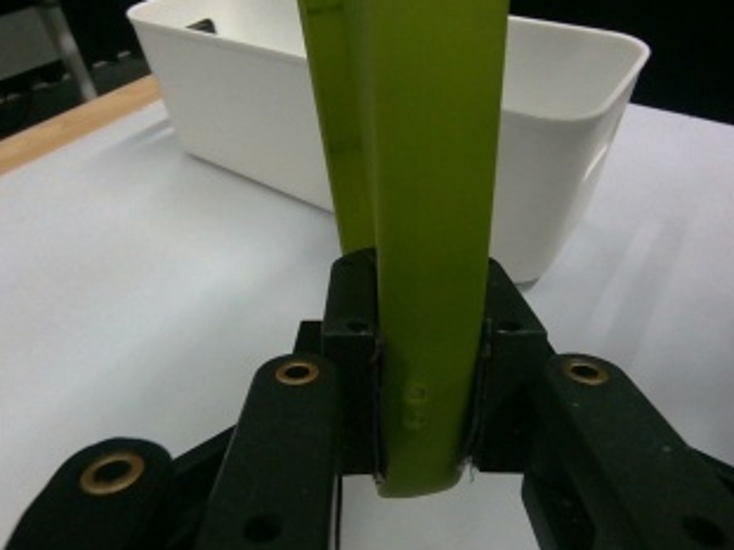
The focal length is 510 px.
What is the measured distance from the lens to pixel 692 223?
28.9cm

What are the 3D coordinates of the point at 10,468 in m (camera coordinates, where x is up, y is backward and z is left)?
(-0.075, -0.197, 0.139)

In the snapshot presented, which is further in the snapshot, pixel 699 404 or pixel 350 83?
pixel 699 404

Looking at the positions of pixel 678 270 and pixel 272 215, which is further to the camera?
pixel 272 215

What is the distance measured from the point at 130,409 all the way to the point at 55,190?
0.653 ft

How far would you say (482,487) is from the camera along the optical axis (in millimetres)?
186

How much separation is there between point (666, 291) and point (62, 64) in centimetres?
184.4

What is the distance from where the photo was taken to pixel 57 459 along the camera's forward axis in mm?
199

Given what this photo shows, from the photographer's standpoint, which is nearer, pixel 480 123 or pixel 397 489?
pixel 480 123

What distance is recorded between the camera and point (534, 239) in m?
0.23

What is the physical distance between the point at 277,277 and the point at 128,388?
88 millimetres

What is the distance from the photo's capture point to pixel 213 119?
0.31 m

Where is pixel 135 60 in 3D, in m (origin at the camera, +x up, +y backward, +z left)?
(0.914, -2.166, 0.984)

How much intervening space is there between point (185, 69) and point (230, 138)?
0.146ft

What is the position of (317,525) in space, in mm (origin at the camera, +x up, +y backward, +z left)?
(-24, -49, 5)

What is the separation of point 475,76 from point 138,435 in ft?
0.66

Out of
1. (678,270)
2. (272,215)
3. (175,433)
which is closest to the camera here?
(175,433)

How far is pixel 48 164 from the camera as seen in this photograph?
0.36 m

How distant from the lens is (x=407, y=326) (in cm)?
7.7

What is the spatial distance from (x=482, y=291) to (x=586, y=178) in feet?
0.57

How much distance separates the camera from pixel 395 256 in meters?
0.07

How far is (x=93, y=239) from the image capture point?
29.7 centimetres

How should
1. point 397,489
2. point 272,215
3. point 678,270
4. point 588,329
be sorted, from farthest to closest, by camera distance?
point 272,215 → point 678,270 → point 588,329 → point 397,489
